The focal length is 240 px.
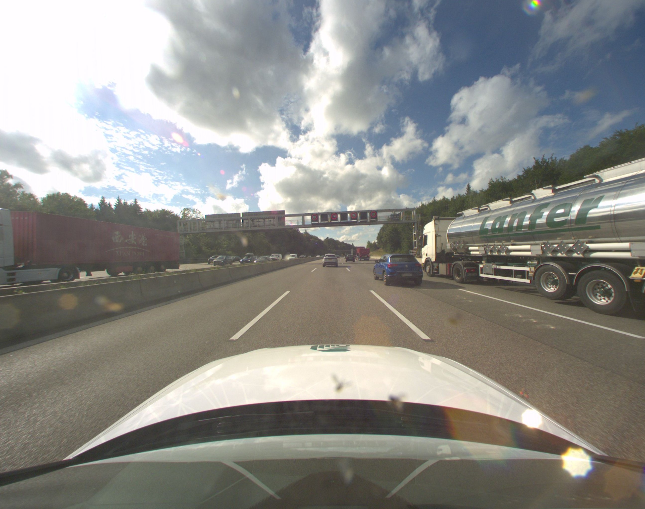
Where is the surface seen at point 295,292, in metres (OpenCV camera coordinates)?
(-1.27, 1.60, 9.92)

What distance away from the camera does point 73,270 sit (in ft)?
50.0

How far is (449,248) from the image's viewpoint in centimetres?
1434

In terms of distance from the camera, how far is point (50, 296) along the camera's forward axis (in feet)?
17.5

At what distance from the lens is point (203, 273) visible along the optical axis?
11885 mm

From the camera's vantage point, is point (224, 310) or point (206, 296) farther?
point (206, 296)

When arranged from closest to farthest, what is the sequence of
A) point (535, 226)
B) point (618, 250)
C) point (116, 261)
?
point (618, 250), point (535, 226), point (116, 261)

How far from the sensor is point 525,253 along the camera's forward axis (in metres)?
8.27

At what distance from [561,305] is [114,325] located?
11.5m

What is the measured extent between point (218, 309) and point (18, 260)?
13760 millimetres

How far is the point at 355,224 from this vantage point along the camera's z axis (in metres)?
46.4

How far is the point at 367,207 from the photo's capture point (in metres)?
46.5

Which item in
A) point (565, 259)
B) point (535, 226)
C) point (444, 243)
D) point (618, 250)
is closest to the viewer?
point (618, 250)

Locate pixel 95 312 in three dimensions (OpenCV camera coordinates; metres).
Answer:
(-5.94, 1.50, 6.19)

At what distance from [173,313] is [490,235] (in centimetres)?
1171

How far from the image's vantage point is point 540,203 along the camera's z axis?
7734 millimetres

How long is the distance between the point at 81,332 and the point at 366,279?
38.8 ft

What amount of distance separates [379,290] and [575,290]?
5797 mm

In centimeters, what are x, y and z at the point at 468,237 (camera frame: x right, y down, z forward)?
(685, -72, 1169)

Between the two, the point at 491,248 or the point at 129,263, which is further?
the point at 129,263

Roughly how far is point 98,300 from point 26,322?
1.58 metres

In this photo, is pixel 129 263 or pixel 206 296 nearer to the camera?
pixel 206 296

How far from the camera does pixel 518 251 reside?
28.2ft
